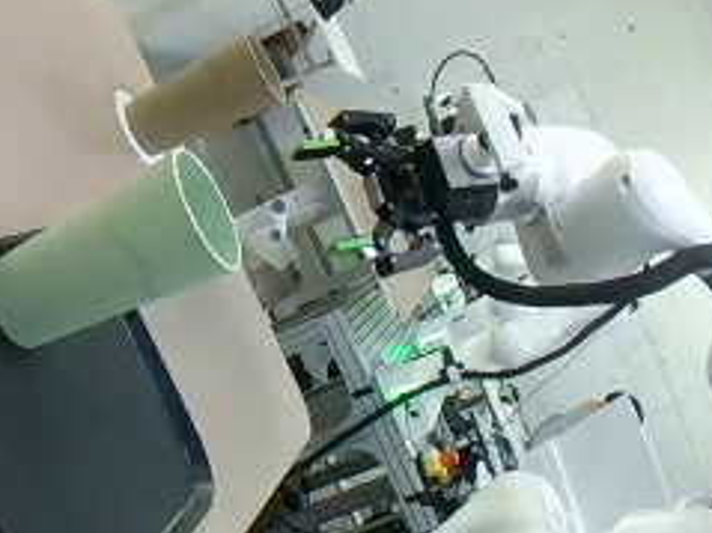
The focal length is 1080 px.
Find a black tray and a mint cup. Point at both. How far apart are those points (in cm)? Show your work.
Black tray: pixel (70, 439), depth ≈ 73.9 cm
Mint cup: pixel (162, 236), depth ≈ 64.5 cm
Gap across the image ≈ 14.3 cm
Depth gap = 73.9 − 64.5 = 9.4 cm
Total distance = √(gap across the image² + depth gap²) = √(14.3² + 9.4²) = 17.1 cm
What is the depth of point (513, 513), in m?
1.11
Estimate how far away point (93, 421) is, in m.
0.78
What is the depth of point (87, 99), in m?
1.03
